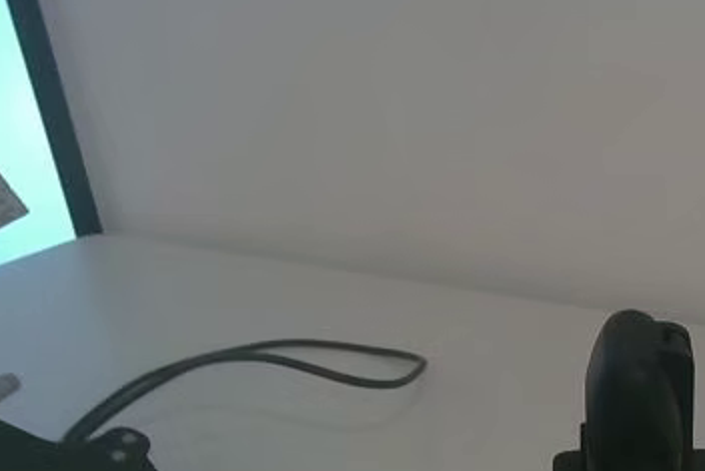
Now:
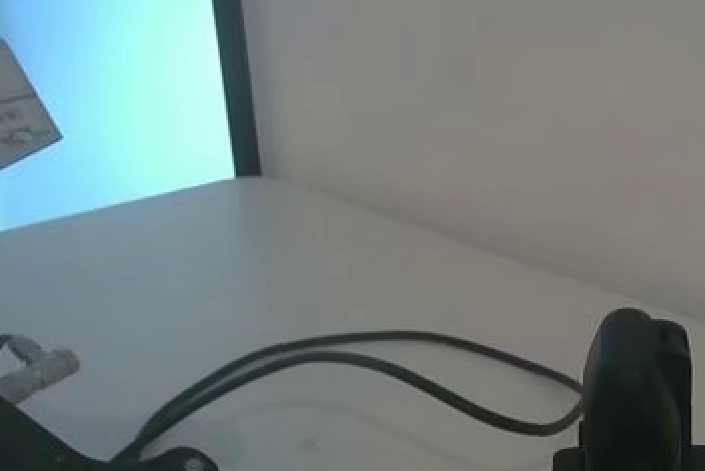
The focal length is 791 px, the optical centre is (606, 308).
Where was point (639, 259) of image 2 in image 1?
[462, 259]
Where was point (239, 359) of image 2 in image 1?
[126, 391]
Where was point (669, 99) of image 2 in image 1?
[462, 125]
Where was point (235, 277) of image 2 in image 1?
[104, 327]
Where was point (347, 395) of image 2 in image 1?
[228, 403]
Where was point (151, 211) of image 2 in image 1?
[4, 282]
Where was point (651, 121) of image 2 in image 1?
[451, 144]
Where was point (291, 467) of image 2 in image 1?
[192, 463]
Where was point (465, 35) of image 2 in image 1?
[282, 90]
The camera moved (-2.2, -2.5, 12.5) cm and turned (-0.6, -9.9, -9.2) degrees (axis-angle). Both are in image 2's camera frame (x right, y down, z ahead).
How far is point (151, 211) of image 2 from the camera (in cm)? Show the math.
In image 1: (4, 282)
Lens distortion: too large to triangulate
Depth by eye ≈ 62.3 cm
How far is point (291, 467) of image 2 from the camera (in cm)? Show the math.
In image 1: (192, 463)
Lens distortion: small
With the camera's turn undone = (192, 463) rotated by (0.6, 9.9, 9.2) degrees = (336, 391)
Shift in y = 391 - 467 = -76 px
Pixels from centre = 391 - 308 = 83 px
Depth = (focal length · move down - pixels from centre · move ahead) / shift = (791 · (-2.5) - 83 · 12.5) / (-76) = (-1977.5 - 1037.5) / (-76) = -3015 / (-76) = 39.7 cm
